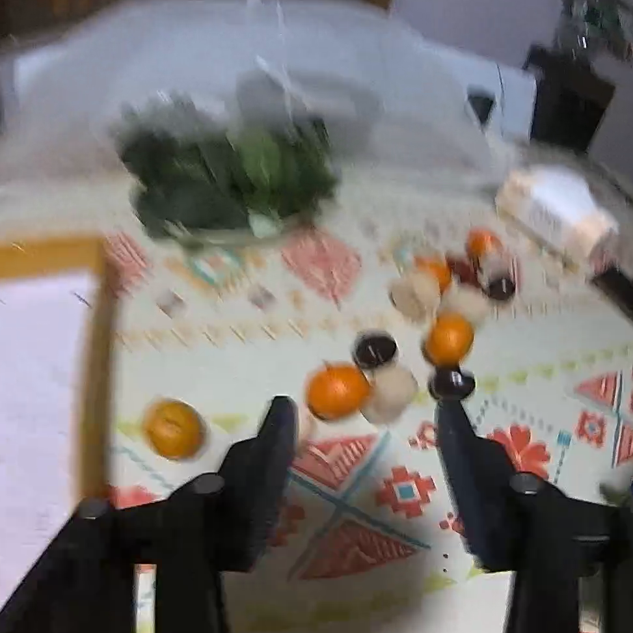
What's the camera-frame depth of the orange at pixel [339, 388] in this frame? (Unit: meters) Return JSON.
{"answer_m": 0.215}
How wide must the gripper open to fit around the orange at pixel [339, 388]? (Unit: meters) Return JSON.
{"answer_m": 0.036}
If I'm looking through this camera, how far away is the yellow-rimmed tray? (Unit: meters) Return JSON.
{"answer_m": 0.231}
